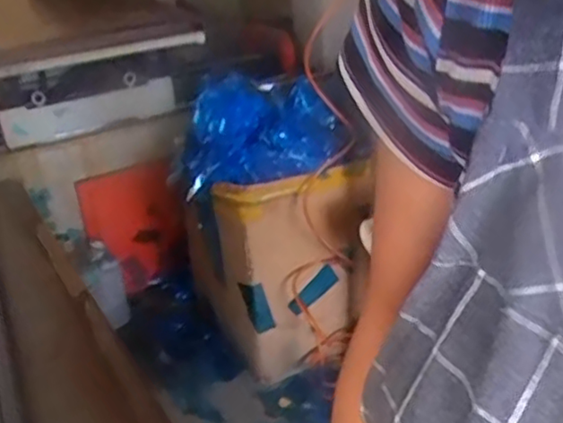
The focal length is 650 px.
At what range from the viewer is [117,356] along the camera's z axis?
0.66 m

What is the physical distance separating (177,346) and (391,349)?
57.87 inches

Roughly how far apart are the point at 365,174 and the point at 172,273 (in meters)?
0.64

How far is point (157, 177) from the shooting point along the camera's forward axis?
65.44 inches

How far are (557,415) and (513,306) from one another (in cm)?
3.4

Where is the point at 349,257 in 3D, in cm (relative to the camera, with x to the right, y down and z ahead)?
(15.8, 10.8, 150.6)

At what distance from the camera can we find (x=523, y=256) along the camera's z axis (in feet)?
0.64

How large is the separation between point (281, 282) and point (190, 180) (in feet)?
1.00

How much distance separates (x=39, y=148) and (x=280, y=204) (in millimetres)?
542

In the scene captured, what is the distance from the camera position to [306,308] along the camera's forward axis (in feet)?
4.93

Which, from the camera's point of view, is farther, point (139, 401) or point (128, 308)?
point (128, 308)

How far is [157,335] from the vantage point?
1692 mm

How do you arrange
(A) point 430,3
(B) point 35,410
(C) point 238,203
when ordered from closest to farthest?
(A) point 430,3
(B) point 35,410
(C) point 238,203

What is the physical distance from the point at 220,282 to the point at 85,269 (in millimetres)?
368

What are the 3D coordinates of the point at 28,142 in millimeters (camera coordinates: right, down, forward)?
(-537, -145, 1382)

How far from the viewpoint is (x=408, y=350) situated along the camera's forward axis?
24.1cm

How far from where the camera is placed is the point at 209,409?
1.53 meters

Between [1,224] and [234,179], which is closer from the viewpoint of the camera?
[1,224]

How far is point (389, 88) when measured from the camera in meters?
0.27

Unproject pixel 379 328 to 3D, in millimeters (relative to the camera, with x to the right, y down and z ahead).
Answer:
(53, 63, 348)

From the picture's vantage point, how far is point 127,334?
5.509 feet

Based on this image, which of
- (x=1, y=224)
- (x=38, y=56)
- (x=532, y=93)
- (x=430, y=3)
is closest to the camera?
(x=532, y=93)

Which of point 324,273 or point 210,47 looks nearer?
point 324,273
